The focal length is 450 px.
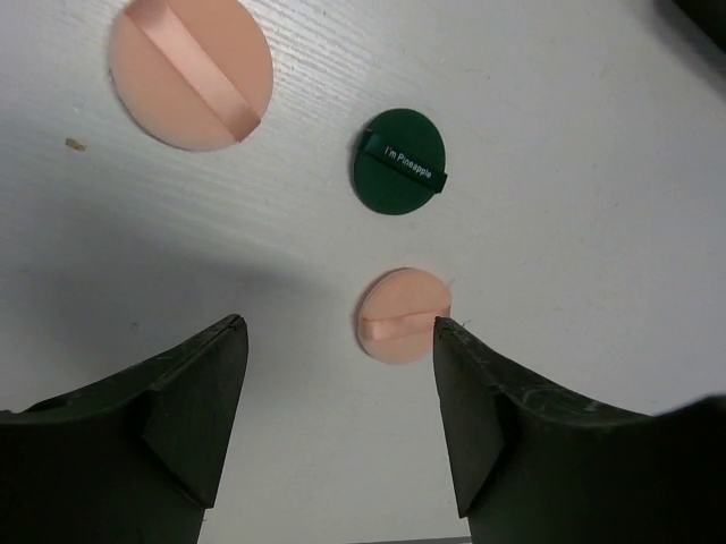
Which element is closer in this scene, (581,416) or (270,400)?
(581,416)

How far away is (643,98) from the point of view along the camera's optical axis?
279mm

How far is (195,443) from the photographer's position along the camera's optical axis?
0.334 feet

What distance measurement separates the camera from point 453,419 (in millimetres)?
118

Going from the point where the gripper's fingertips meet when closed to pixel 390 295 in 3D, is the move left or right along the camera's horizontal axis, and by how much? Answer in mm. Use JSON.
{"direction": "right", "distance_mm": 25}

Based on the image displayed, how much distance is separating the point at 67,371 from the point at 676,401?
524 mm

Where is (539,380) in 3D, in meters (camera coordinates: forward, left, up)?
(0.089, -0.037, -0.021)

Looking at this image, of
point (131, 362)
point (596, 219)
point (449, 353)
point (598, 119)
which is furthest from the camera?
point (596, 219)

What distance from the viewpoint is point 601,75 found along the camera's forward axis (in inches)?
10.20

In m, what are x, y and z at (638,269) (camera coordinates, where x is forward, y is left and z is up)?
(0.340, -0.219, 0.006)

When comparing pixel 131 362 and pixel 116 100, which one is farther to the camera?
pixel 131 362

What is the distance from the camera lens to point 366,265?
240 mm

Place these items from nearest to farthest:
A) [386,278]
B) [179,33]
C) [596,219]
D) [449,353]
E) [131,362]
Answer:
[449,353] → [179,33] → [131,362] → [386,278] → [596,219]

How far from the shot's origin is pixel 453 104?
227 mm

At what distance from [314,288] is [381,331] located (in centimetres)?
4.5

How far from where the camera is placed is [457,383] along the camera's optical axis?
111 millimetres

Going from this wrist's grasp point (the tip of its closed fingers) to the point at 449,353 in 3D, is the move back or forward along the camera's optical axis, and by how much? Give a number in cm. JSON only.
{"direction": "back", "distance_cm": 2.9}

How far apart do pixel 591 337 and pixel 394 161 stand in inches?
9.34

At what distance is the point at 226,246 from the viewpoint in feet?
0.68

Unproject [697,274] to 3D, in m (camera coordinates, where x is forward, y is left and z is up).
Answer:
(0.377, -0.293, 0.001)

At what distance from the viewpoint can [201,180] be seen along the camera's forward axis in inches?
7.53

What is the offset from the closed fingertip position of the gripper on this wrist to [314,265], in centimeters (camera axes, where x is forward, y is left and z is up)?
(7.8, 1.5, 2.2)

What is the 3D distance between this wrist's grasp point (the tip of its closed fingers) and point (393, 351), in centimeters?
11.4

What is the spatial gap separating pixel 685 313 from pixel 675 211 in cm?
11.4

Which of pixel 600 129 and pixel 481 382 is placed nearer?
pixel 481 382

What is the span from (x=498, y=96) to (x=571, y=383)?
0.24 meters

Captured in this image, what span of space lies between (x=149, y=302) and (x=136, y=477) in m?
0.14
